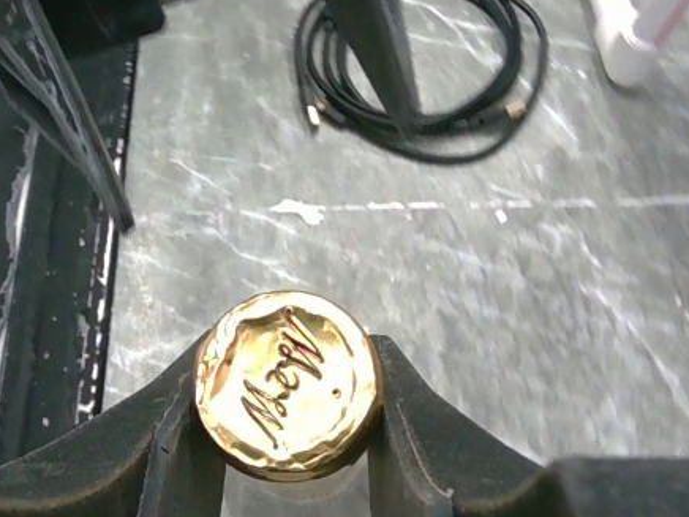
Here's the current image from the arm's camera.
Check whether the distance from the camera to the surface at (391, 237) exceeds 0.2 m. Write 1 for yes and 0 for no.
1

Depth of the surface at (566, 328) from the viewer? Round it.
It's roughly 43 cm from the lens.

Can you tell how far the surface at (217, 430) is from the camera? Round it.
10 cm, roughly.

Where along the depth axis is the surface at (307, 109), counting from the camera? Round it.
Roughly 48 cm from the viewpoint.

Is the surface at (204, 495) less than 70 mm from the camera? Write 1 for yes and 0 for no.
0

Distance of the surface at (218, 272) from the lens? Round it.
Approximately 45 cm.

